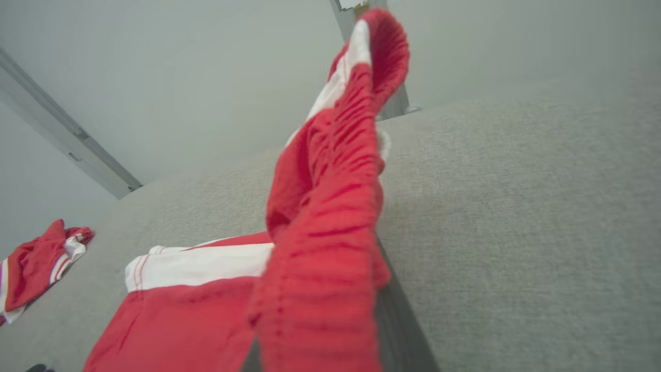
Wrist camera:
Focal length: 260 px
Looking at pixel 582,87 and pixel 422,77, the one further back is pixel 422,77.
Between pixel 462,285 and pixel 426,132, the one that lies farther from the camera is pixel 426,132.
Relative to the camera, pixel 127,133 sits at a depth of 82.1 centimeters.
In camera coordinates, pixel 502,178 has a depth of 17.1 centimeters.
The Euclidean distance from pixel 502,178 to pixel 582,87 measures 14.0 centimeters.
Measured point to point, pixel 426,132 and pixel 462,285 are 16.4 centimeters apart.
